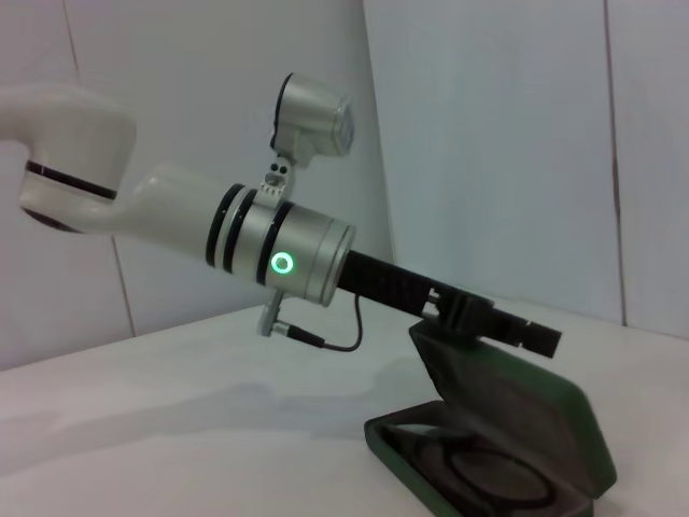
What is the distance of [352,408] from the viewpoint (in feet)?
1.704

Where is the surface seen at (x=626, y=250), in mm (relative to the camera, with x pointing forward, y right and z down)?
(593, 247, -9)

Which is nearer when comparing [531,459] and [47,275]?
[531,459]

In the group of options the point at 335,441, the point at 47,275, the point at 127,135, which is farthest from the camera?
the point at 47,275

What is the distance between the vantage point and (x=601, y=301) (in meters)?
0.634

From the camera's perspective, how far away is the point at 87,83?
0.695 metres

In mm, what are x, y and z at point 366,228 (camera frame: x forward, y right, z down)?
(926, 21, -45)

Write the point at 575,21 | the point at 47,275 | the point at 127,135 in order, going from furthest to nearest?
the point at 47,275 → the point at 575,21 → the point at 127,135

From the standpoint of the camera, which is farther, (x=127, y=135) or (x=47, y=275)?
(x=47, y=275)

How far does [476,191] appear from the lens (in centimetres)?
74.8

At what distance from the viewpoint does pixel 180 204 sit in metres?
0.366

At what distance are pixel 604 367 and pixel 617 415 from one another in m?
0.085

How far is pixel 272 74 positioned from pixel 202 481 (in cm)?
52.9

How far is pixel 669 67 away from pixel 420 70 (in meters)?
0.324

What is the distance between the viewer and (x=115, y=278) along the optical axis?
0.752 m

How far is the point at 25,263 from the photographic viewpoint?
2.304ft

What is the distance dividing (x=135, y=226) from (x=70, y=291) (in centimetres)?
41.2

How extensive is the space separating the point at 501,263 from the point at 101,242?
45.1 centimetres

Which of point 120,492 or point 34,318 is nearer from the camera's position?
point 120,492

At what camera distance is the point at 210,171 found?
786 mm

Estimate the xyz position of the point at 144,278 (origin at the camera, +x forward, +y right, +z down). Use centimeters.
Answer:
(77.0, -24.3, 2.1)

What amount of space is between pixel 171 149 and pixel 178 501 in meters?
0.452

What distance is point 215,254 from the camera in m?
0.371
